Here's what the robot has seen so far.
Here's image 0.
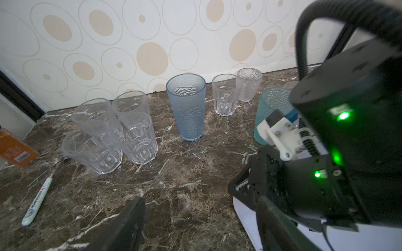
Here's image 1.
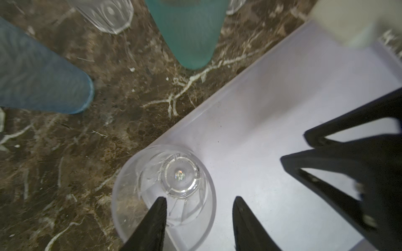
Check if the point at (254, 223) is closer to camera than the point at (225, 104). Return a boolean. true
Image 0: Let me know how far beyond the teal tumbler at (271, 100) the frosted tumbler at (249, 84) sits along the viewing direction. approx. 4.9 inches
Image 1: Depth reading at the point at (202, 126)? approx. 8.0 inches
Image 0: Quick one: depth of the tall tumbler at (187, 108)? approx. 11.3 inches
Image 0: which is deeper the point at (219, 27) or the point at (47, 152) the point at (219, 27)
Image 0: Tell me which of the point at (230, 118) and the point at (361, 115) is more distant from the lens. the point at (230, 118)
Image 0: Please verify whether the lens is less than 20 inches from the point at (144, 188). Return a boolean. true
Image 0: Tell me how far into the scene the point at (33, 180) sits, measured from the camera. approx. 12.7 inches
